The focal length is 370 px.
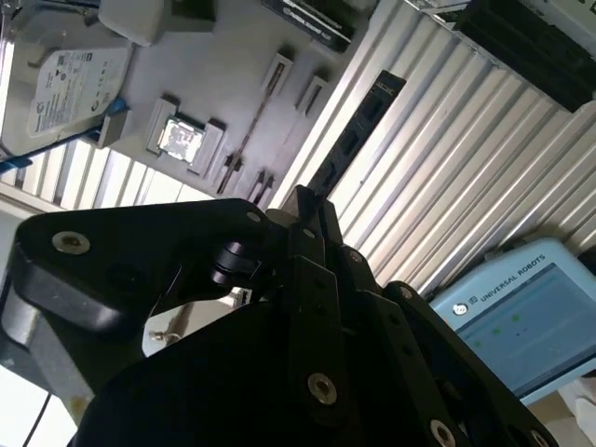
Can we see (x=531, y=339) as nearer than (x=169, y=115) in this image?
No

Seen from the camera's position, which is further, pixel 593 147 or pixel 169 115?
pixel 593 147

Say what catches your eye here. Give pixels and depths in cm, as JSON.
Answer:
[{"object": "ram", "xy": [359, 126], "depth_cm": 13.9}]

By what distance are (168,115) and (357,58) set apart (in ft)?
0.586

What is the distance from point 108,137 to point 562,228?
475 millimetres

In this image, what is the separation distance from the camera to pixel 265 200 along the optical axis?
384 mm

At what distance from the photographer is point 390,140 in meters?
0.362

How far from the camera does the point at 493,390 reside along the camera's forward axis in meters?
0.084

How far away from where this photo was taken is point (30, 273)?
65mm

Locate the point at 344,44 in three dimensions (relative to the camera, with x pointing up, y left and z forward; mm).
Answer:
(124, -33, 255)

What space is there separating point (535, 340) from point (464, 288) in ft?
0.425

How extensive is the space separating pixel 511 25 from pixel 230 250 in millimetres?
181

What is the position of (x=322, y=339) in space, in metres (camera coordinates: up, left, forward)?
(-0.023, -0.005, 0.073)

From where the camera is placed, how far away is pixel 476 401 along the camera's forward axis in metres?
0.084

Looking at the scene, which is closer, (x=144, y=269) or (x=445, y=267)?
(x=144, y=269)

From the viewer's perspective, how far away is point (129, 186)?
389 mm

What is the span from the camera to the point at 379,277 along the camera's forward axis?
43.8cm

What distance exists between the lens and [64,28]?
21.9cm
